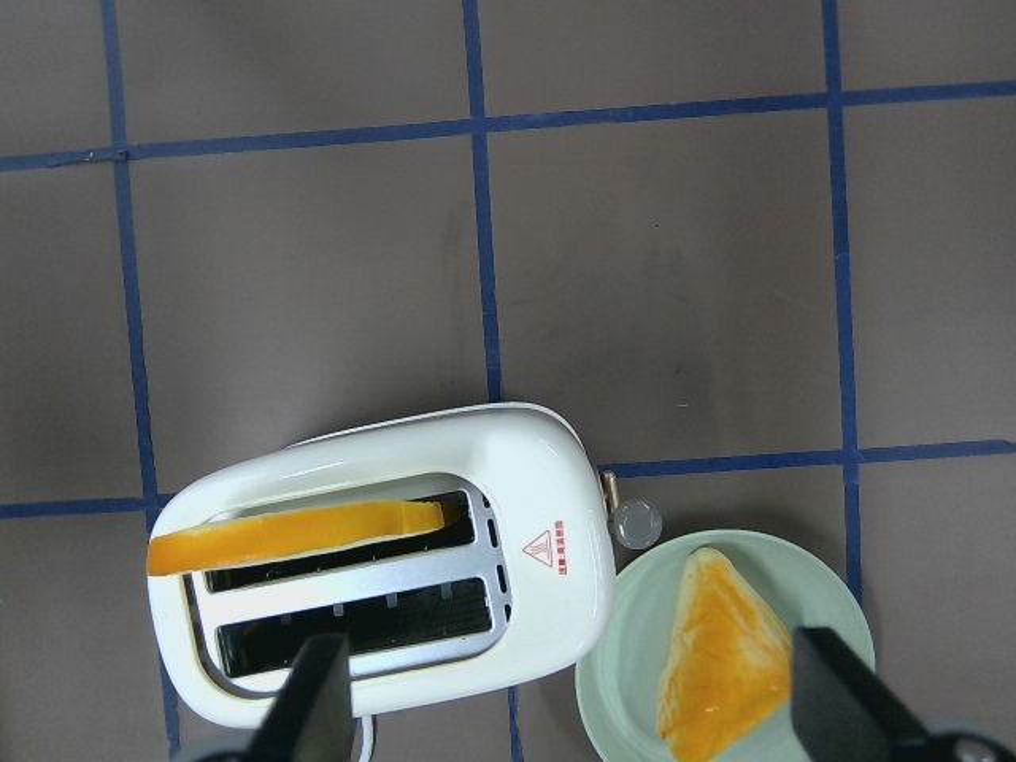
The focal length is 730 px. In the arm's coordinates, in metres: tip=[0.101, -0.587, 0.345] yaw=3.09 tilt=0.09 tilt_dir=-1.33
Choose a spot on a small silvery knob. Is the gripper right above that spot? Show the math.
Small silvery knob: at (638, 521)
Spot straight below the gripper: (549, 504)
Offset right in the picture ≈ 0.044 m
Offset up in the picture ≈ -0.012 m
Picture right, in the arm's axes = (cos(yaw), sin(yaw)) = (cos(3.09), sin(3.09)) = (-0.999, 0.052)
Picture up, in the arm's axes = (-sin(yaw), cos(yaw)) = (-0.052, -0.999)
Move = offset right * picture right + offset up * picture up = 0.044 * (-0.999, 0.052) + (-0.012) * (-0.052, -0.999) = (-0.043, 0.014) m
Target = tip + move = (0.101, -0.587) + (-0.043, 0.014) = (0.058, -0.573) m
Length of the move = sqrt((-0.043)^2 + 0.014^2) = 0.045 m
Lined up (within 0.02 m)? 0.045 >= 0.02, so no
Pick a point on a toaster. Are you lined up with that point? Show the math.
Toaster: at (548, 478)
Spot straight below the gripper: (549, 504)
Offset right in the picture ≈ -0.001 m
Offset up in the picture ≈ 0.012 m
Picture right, in the arm's axes = (cos(yaw), sin(yaw)) = (cos(3.09), sin(3.09)) = (-0.999, 0.052)
Picture up, in the arm's axes = (-sin(yaw), cos(yaw)) = (-0.052, -0.999)
Move = offset right * picture right + offset up * picture up = -0.001 * (-0.999, 0.052) + 0.012 * (-0.052, -0.999) = (0.000, -0.012) m
Target = tip + move = (0.101, -0.587) + (0.000, -0.012) = (0.101, -0.599) m
Length of the move = sqrt(0.000^2 + (-0.012)^2) = 0.012 m
Lined up (within 0.02 m)? 0.012 < 0.02, so yes
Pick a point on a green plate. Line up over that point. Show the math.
Green plate: at (627, 669)
Spot straight below the gripper: (549, 504)
Offset right in the picture ≈ 0.057 m
Offset up in the picture ≈ -0.146 m
Picture right, in the arm's axes = (cos(yaw), sin(yaw)) = (cos(3.09), sin(3.09)) = (-0.999, 0.052)
Picture up, in the arm's axes = (-sin(yaw), cos(yaw)) = (-0.052, -0.999)
Move = offset right * picture right + offset up * picture up = 0.057 * (-0.999, 0.052) + (-0.146) * (-0.052, -0.999) = (-0.049, 0.149) m
Target = tip + move = (0.101, -0.587) + (-0.049, 0.149) = (0.052, -0.438) m
Length of the move = sqrt((-0.049)^2 + 0.149^2) = 0.157 m
Lined up before the move (within 0.02 m)? 0.157 >= 0.02, so no
